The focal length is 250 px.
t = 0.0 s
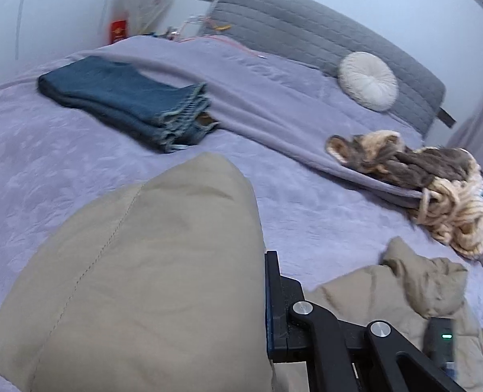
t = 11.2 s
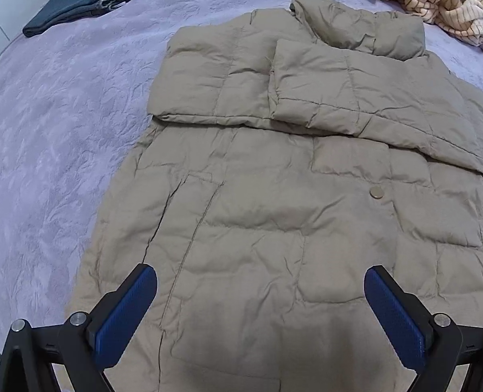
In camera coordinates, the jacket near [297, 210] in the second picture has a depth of 213 millimeters.
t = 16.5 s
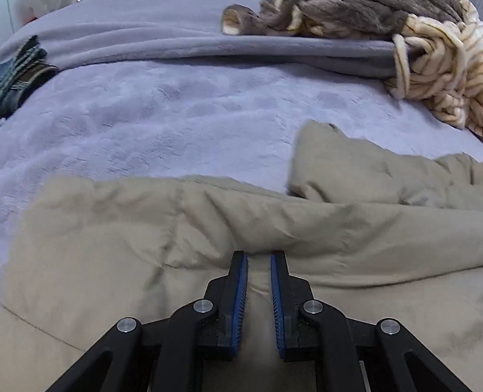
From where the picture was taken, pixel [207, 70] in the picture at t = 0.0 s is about 742 millimeters away.
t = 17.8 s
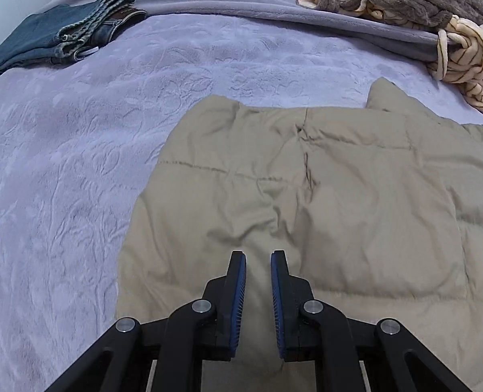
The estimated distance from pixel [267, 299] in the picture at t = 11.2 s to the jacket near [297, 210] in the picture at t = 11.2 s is 81 millimeters.
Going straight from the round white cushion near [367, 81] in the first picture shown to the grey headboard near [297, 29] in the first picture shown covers 511 millimeters.
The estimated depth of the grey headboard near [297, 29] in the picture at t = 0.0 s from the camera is 1179 millimeters.
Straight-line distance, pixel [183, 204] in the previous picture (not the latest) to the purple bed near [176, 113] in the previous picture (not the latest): 140 millimeters.
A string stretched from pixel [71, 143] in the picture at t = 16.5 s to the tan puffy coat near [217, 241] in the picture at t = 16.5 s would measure 187 millimeters.
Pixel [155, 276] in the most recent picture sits 132 millimeters from the camera.
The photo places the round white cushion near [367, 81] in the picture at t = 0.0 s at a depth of 1104 millimeters.
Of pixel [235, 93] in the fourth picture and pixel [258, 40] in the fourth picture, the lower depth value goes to pixel [235, 93] in the fourth picture.
